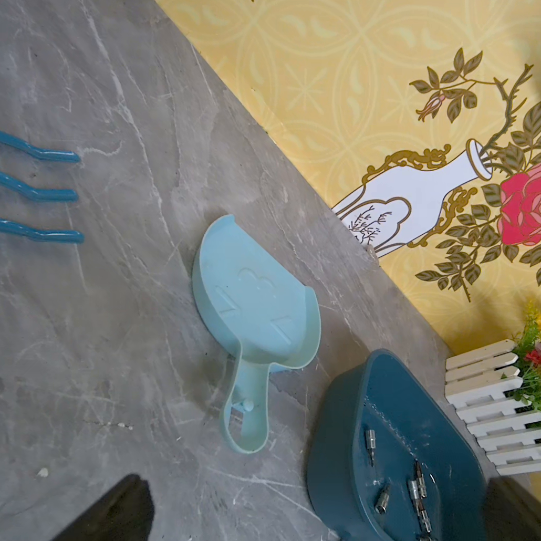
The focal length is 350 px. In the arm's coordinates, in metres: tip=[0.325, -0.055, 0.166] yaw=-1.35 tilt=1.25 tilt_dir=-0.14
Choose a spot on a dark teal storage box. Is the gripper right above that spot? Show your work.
Dark teal storage box: at (405, 407)
Spot straight below the gripper: (88, 529)
Gap right in the image ≈ 0.291 m
Gap up in the image ≈ 0.125 m
Image right, in the arm's axes = (cos(yaw), sin(yaw)) = (cos(-1.35), sin(-1.35)) = (0.219, -0.976)
Image up, in the arm's axes = (-sin(yaw), cos(yaw)) = (0.976, 0.219)
Move = gap right × image right + gap up × image up = 0.291 × (0.219, -0.976) + 0.125 × (0.976, 0.219) = (0.186, -0.257) m
Target = tip + move = (0.325, -0.055) + (0.186, -0.257) = (0.511, -0.312) m
Distance to move = √(0.186² + (-0.257)²) = 0.317 m
Lined up (within 0.02 m)? 0.317 ≥ 0.02, so no
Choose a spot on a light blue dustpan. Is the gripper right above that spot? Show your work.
Light blue dustpan: at (258, 311)
Spot straight below the gripper: (88, 529)
Gap right in the image ≈ 0.093 m
Gap up in the image ≈ 0.173 m
Image right, in the arm's axes = (cos(yaw), sin(yaw)) = (cos(-1.35), sin(-1.35)) = (0.219, -0.976)
Image up, in the arm's axes = (-sin(yaw), cos(yaw)) = (0.976, 0.219)
Move = gap right × image right + gap up × image up = 0.093 × (0.219, -0.976) + 0.173 × (0.976, 0.219) = (0.189, -0.053) m
Target = tip + move = (0.325, -0.055) + (0.189, -0.053) = (0.514, -0.108) m
Distance to move = √(0.189² + (-0.053)²) = 0.196 m
Lined up (within 0.02 m)? 0.196 ≥ 0.02, so no
